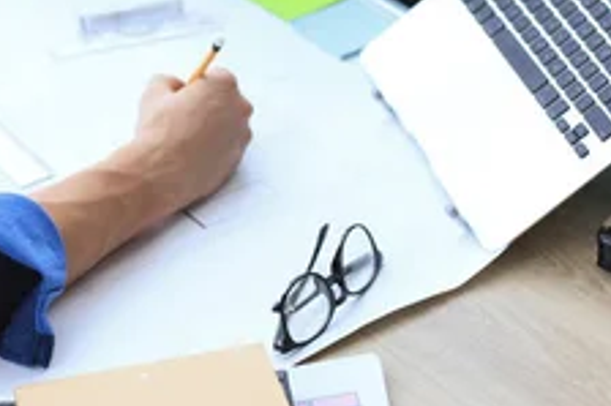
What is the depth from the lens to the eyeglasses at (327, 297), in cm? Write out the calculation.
Edges: (365, 225), (285, 358)
Actual span across the line of sight ≈ 11.5 cm
Span in the image = √((365 - 285)² + (358 - 225)²) = 155 px
Focal length ≈ 1860 px
Depth = focal length × actual span / span in the image = 1860 × 11.5 / 155 = 138.0 cm
